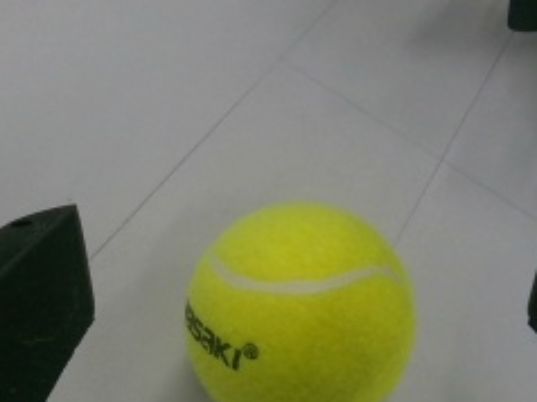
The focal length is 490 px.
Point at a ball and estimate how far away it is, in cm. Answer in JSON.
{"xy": [301, 315], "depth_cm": 11.6}
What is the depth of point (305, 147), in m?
0.222
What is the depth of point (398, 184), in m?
0.225
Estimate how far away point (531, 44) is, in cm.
30.0
